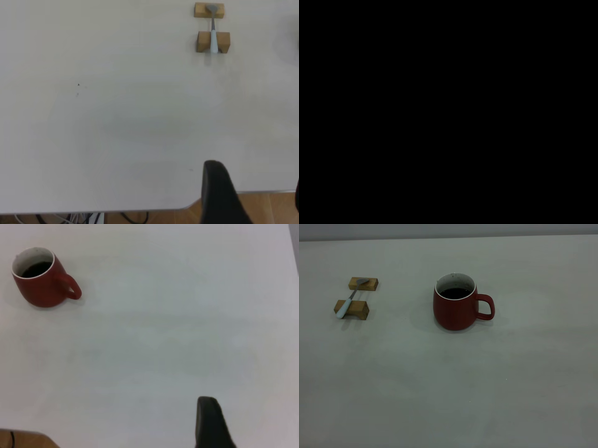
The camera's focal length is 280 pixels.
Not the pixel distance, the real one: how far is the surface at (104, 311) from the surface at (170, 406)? 231 mm
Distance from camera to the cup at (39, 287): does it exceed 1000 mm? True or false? False
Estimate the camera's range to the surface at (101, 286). 603 mm
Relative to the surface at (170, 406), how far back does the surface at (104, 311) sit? 94 mm
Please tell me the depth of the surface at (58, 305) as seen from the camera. 582 mm
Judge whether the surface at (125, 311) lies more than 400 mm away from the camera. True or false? True
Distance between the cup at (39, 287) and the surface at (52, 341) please 103 mm
